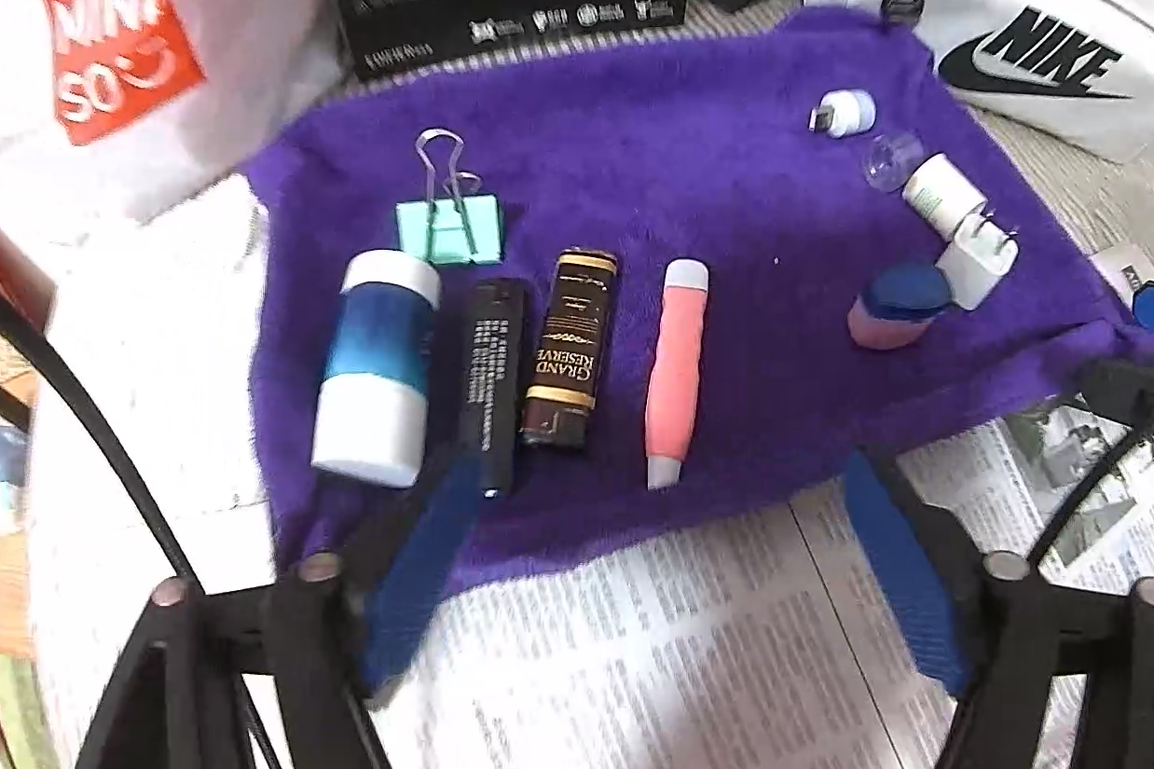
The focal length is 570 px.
Query: Please work out how wide the brown-gold tube is.
Result: 23 millimetres
Query: Give me the depth of the brown-gold tube.
Result: 199 millimetres
Query: how far away is the brown-gold tube @ <576, 326> from the purple terry towel @ <653, 154>
Result: 105 millimetres
Query: Need depth of the purple terry towel from the camera.
Result: 263 millimetres
